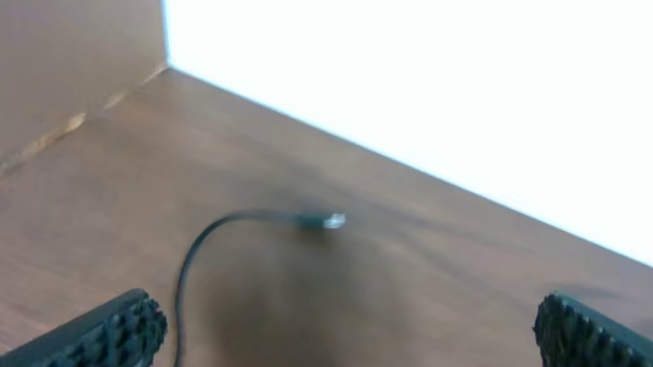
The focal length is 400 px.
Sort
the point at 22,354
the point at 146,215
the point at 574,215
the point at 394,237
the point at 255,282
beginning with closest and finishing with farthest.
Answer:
the point at 22,354
the point at 255,282
the point at 146,215
the point at 394,237
the point at 574,215

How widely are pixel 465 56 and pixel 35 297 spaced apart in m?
0.398

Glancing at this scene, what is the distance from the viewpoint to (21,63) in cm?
32.9

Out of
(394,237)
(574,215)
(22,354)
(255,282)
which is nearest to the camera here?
(22,354)

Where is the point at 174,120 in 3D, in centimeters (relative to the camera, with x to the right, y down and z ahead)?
(-16.4, -6.8, 43.8)

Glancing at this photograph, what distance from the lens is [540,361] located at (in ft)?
1.094

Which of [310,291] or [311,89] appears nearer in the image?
[310,291]

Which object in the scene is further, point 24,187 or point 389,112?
point 389,112

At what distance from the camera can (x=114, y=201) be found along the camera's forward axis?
14.10 inches

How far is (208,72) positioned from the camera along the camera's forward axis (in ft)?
1.598

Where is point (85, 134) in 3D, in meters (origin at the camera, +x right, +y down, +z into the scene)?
(-0.237, -0.049, 0.402)

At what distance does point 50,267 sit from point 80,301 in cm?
3.9

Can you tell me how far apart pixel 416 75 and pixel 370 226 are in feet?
0.520

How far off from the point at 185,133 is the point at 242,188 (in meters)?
0.097

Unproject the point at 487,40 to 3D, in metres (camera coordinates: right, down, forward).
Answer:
(0.144, -0.128, 0.343)

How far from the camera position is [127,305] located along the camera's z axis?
0.088 meters

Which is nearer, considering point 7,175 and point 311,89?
point 7,175

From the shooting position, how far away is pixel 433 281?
36.7 cm

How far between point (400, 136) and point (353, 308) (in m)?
0.203

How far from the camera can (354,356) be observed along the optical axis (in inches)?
12.10

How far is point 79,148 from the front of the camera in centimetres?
38.9

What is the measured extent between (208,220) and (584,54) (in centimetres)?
35.9

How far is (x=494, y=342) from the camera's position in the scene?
0.338 m
